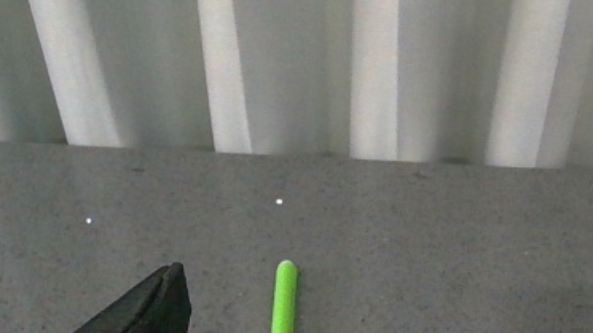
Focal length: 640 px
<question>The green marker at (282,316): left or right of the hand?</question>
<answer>left</answer>
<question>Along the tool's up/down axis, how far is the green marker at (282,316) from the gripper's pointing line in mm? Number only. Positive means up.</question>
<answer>-260</answer>
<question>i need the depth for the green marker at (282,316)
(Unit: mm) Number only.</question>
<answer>461</answer>
